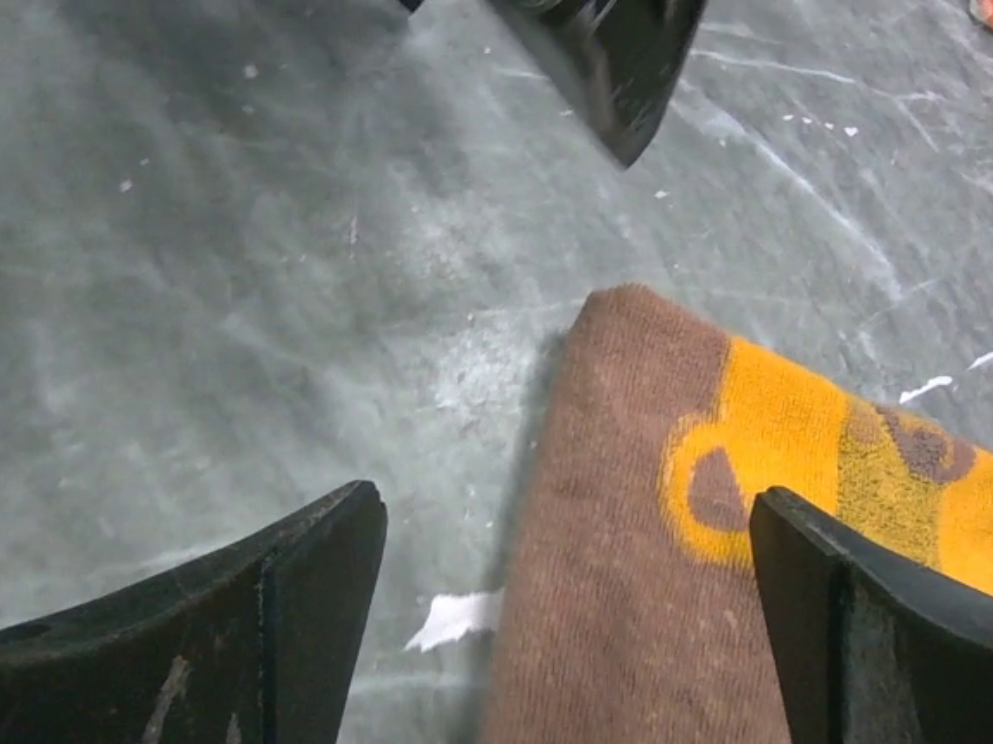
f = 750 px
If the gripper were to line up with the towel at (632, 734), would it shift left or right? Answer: right
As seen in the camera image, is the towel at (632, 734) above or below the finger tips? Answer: below
